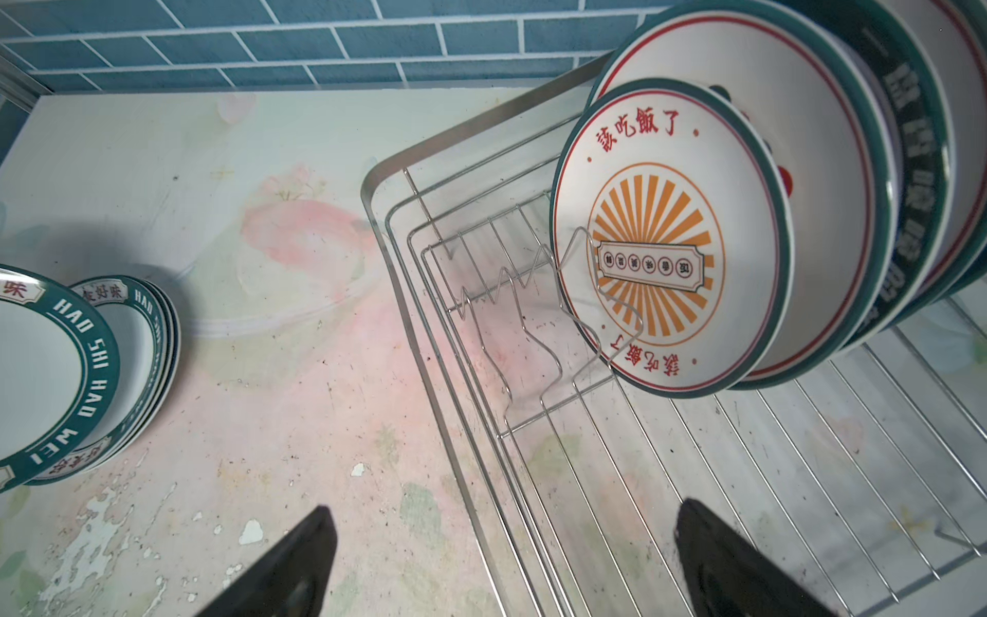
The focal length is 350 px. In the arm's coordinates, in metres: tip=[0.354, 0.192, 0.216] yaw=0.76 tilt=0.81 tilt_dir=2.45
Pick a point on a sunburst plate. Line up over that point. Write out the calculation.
Sunburst plate: at (666, 240)
Spot straight below the gripper: (527, 475)
Error right in the image ≈ 0.092 m
Error up in the image ≈ 0.130 m
Image right, in the arm's axes = (cos(yaw), sin(yaw)) = (cos(0.76), sin(0.76)) = (0.725, 0.689)
Image up, in the arm's axes = (-sin(yaw), cos(yaw)) = (-0.689, 0.725)
Move = error right × image right + error up × image up = 0.092 × (0.725, 0.689) + 0.130 × (-0.689, 0.725) = (-0.023, 0.158) m
Goal = tip + move = (0.354, 0.192) + (-0.023, 0.158) = (0.331, 0.350) m
Length of the move = √((-0.023)² + 0.158²) = 0.160 m
Lined up already (within 0.02 m)? 0.160 ≥ 0.02, so no
